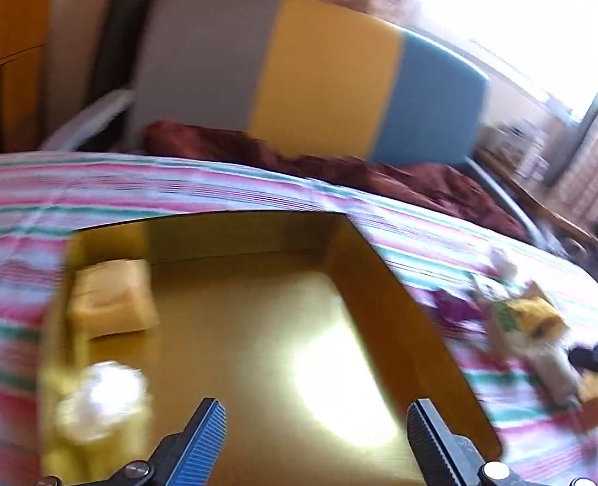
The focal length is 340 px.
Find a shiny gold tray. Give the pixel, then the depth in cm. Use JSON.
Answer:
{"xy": [366, 282], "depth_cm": 31.3}

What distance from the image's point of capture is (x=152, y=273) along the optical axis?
0.290 m

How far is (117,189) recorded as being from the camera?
0.388 m

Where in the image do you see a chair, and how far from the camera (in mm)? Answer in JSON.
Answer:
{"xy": [318, 75], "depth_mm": 894}

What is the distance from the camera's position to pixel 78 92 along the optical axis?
97.6cm

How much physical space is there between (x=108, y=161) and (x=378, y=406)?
0.483 metres

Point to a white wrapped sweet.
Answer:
[103, 401]

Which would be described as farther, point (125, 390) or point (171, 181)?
point (171, 181)

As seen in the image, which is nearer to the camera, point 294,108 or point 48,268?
point 48,268

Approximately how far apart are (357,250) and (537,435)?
0.281 metres

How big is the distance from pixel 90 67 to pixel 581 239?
6.418ft

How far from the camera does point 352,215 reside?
1.531ft

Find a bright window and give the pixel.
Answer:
(540,10)

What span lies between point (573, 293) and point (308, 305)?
646mm

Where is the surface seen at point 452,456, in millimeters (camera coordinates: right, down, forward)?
(41, 55, 68)

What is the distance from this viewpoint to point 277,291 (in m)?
0.312

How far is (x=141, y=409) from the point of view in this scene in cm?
19.1

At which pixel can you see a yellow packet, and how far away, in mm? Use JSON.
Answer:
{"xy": [114, 299], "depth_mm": 221}

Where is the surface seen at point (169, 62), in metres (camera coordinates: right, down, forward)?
(-0.364, -0.535, 0.810)

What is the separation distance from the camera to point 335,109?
3.112 feet

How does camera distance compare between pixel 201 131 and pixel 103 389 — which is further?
pixel 201 131

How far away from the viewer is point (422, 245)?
18.15 inches
